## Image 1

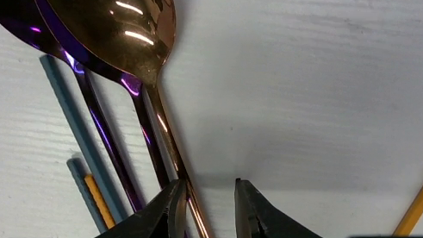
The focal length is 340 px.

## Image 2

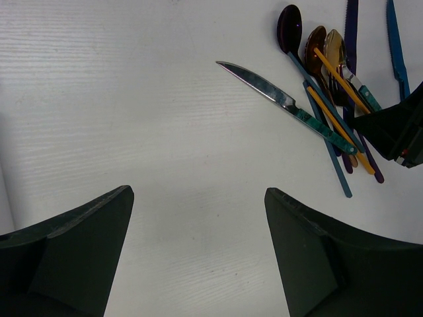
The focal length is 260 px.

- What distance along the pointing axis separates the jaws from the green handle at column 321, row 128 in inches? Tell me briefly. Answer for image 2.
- Estimated 6 inches.
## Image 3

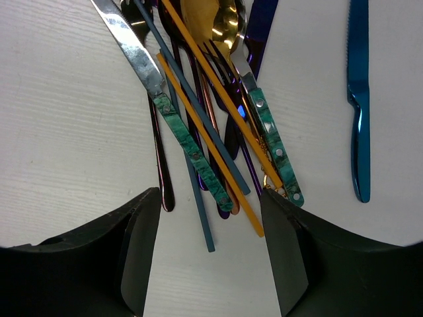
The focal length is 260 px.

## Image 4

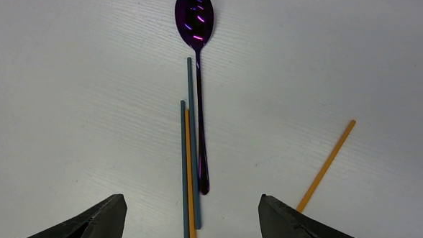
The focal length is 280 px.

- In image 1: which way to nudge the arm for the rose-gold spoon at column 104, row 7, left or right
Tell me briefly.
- Easy: left.
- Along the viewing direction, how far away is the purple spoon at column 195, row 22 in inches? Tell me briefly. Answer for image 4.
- Roughly 11 inches.
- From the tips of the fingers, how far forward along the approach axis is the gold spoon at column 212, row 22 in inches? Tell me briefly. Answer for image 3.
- Close to 5 inches.
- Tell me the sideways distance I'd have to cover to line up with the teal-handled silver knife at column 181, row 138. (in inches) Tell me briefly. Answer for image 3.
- 1 inch left or so.
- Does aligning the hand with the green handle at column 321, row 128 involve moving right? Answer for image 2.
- Yep
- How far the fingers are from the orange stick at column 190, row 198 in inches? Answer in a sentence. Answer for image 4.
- The fingertips are 7 inches from the orange stick at column 190, row 198.
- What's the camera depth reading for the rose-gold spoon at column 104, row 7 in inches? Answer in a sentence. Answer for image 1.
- That's 4 inches.
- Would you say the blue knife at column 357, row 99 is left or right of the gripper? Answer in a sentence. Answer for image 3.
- For the blue knife at column 357, row 99, it's right.
